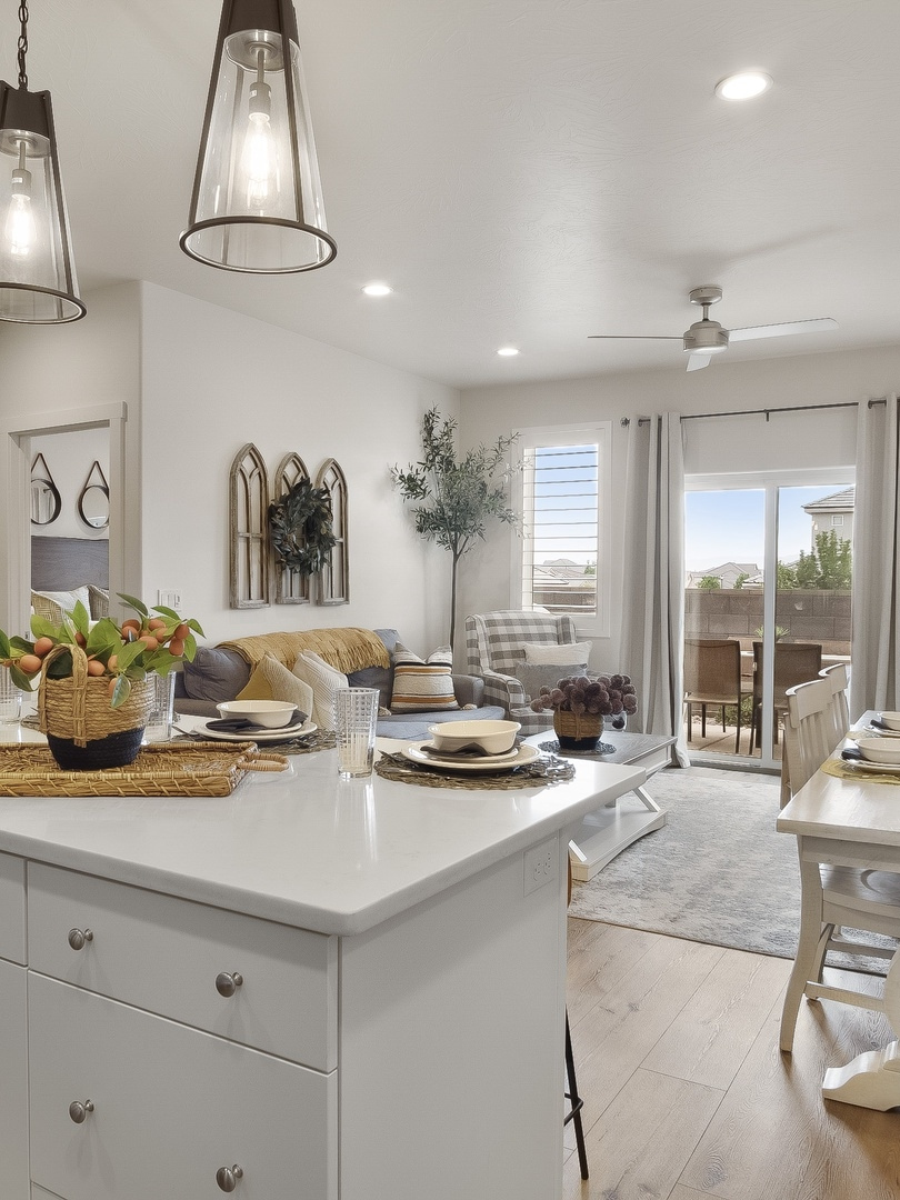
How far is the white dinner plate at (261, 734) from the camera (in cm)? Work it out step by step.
Edges: (189, 732), (318, 733)
Real span ≈ 27.2 cm
Span in the image = √((318 - 189)² + (733 - 732)²) = 129 px
Focal length ≈ 960 px
Distance from the camera = focal length · real span / span in the image = 960 · 27.2 / 129 = 202.4 cm
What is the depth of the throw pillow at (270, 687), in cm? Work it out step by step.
Edges: (237, 694), (312, 712)
Real span ≈ 33.9 cm
Span in the image = √((312 - 237)² + (712 - 694)²) = 77 px
Distance from the camera = focal length · real span / span in the image = 960 · 33.9 / 77 = 422.6 cm
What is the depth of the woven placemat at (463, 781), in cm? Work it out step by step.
Edges: (375, 768), (573, 776)
Real span ≈ 34.7 cm
Span in the image = √((573 - 375)² + (776 - 768)²) = 198 px
Distance from the camera = focal length · real span / span in the image = 960 · 34.7 / 198 = 168.2 cm
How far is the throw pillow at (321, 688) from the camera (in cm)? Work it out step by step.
Edges: (305, 650), (335, 729)
Real span ≈ 40.7 cm
Span in the image = √((335 - 305)² + (729 - 650)²) = 85 px
Distance from the camera = focal length · real span / span in the image = 960 · 40.7 / 85 = 459.7 cm
